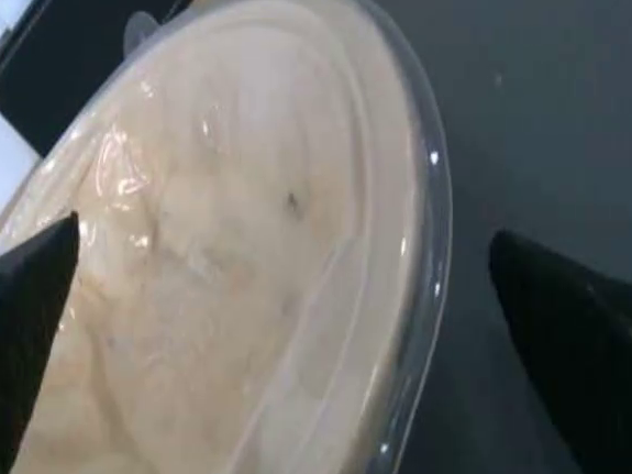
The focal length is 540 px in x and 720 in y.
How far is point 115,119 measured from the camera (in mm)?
207

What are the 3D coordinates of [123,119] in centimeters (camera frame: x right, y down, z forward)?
(-7.7, -3.6, 20.5)

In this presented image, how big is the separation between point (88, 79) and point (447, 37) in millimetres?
327

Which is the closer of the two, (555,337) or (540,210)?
(555,337)

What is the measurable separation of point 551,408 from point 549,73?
100 mm

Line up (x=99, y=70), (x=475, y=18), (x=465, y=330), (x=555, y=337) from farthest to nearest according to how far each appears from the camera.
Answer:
(x=99, y=70)
(x=475, y=18)
(x=465, y=330)
(x=555, y=337)

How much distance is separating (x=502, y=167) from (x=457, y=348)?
4.9cm

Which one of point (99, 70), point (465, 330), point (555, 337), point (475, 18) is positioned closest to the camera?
point (555, 337)

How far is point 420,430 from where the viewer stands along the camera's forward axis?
14.9 cm

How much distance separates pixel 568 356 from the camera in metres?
0.108

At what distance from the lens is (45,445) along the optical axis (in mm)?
153

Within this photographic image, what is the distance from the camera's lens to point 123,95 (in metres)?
0.207

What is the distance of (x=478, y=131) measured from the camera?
189 mm

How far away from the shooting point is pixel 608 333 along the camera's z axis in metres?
0.098

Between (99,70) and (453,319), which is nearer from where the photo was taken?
(453,319)

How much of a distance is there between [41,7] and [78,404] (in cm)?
33.4

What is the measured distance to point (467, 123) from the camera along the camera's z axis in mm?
194

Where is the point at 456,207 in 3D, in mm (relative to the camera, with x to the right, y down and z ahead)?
(44, -7, 179)

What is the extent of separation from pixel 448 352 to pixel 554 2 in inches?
4.14

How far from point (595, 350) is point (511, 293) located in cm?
2.5

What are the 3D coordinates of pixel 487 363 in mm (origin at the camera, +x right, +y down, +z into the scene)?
(45, 25, 148)

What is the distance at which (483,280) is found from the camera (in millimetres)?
161

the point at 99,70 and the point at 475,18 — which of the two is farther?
the point at 99,70
